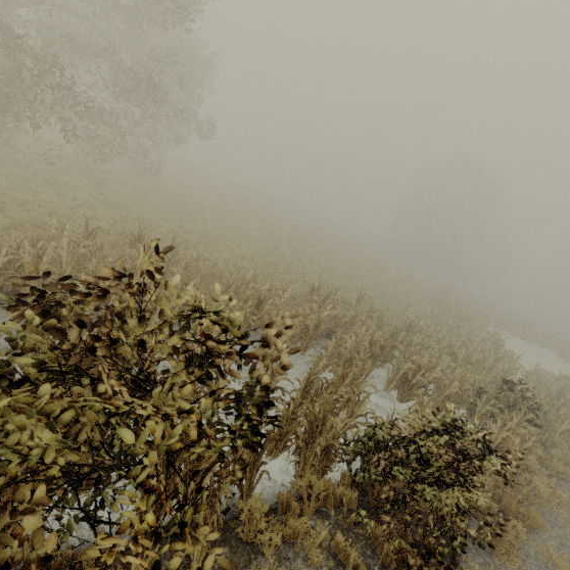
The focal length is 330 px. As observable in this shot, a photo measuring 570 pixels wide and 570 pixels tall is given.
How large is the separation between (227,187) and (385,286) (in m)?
26.1

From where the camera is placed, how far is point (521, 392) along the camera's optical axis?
34.9ft

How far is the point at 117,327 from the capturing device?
363 cm

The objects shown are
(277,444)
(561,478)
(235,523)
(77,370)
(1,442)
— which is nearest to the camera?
(1,442)

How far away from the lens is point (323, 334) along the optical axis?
1333 cm

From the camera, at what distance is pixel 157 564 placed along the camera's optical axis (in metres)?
2.31

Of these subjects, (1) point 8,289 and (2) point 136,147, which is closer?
(1) point 8,289

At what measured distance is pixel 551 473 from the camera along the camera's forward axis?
395 inches

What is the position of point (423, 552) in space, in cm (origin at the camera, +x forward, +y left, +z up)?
(494, -210, -404)

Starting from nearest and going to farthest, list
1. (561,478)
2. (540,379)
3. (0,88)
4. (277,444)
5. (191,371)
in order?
(191,371), (277,444), (561,478), (0,88), (540,379)

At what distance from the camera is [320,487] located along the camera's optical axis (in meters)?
5.70

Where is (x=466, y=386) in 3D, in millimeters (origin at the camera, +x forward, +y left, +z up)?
(11409, -6392, -3575)

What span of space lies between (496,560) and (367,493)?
8.83ft

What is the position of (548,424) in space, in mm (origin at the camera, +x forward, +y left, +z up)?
(12202, -9954, -5268)

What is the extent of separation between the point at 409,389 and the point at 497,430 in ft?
8.68

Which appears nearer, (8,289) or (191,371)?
(191,371)

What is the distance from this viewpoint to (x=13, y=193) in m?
12.3

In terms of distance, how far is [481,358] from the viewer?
47.2ft

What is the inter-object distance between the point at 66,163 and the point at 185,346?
20.5 m

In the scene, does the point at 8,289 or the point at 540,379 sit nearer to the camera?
the point at 8,289

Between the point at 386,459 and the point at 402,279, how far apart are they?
103ft
